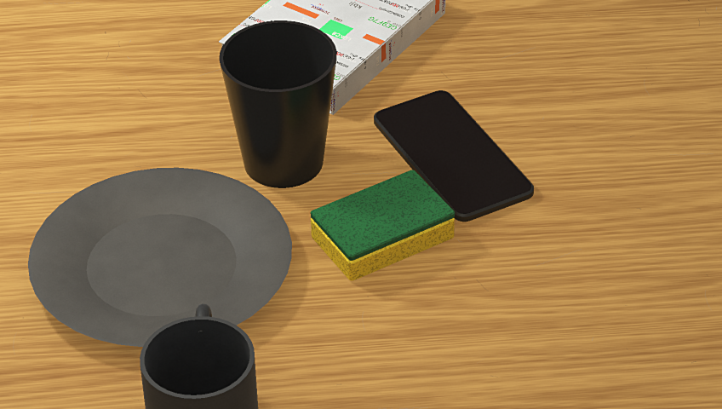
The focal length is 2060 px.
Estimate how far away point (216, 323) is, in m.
1.408
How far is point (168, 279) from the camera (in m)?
1.550
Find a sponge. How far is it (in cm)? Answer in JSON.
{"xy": [382, 224], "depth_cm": 155.7}
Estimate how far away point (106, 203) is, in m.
1.605
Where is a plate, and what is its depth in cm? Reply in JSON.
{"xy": [158, 253], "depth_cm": 157.1}
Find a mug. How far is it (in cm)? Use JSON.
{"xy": [199, 365], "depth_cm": 143.8}
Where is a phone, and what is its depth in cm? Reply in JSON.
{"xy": [454, 155], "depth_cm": 164.7}
